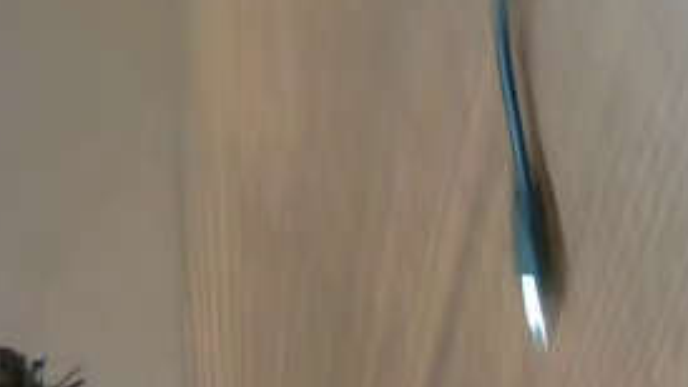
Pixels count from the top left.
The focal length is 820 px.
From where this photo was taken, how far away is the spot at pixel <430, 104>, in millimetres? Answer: about 264 millimetres
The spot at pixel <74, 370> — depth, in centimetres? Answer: about 45.4 centimetres
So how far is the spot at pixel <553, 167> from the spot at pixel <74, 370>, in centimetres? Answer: about 31.1 centimetres
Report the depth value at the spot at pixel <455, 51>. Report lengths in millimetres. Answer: about 246 millimetres
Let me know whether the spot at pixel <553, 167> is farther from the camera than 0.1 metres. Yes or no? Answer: yes
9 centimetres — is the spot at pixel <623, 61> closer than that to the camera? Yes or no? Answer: no
